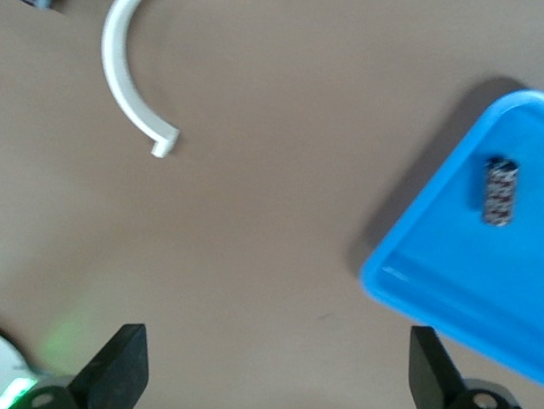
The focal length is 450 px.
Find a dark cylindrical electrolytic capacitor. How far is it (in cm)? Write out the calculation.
Location: (500, 190)
Endpoints: (496, 225), (503, 157)
Size in pixels = sqrt((503 - 496)^2 + (225 - 157)^2) = 68 px
Actual size ≈ 6.6 cm
Depth = focal length * actual size / size in pixels = 450 * 6.6 / 68 = 43.7 cm
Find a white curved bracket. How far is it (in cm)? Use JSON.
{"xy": [150, 123], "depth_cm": 42.6}
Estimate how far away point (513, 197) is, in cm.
41.8
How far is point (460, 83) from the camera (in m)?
0.40
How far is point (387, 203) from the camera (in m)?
0.46
